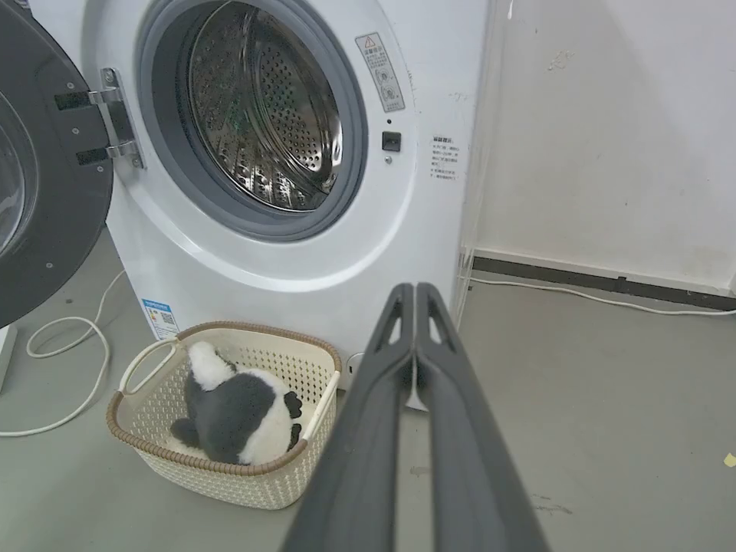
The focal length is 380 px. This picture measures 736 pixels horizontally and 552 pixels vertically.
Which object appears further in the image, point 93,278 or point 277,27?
point 93,278

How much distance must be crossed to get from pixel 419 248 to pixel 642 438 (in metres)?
0.55

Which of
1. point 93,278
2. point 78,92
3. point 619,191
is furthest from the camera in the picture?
point 93,278

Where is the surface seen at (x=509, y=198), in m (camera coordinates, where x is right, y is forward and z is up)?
(0.362, 0.930, 0.199)

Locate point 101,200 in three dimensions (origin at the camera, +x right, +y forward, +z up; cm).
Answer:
(-38.4, 57.2, 11.0)

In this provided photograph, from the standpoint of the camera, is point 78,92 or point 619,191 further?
point 619,191

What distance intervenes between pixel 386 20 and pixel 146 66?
1.121 feet

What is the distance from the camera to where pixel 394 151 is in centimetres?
44.4

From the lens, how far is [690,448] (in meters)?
0.59

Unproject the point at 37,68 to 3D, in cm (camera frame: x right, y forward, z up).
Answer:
(-39.8, 46.9, 25.0)

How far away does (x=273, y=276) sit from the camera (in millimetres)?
620

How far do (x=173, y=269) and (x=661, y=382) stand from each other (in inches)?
37.84

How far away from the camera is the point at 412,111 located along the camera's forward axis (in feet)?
1.34

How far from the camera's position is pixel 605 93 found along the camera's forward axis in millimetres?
738

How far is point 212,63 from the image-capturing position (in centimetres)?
54.7

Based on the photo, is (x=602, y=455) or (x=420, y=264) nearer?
(x=420, y=264)

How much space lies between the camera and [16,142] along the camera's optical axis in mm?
472

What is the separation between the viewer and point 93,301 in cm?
101.5

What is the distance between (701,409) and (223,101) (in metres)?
1.00

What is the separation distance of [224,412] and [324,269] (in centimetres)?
25.3

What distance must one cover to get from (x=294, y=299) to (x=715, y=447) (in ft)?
2.52

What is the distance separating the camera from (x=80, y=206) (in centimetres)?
55.5

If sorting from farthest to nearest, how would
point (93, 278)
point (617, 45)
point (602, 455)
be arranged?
point (93, 278) → point (617, 45) → point (602, 455)
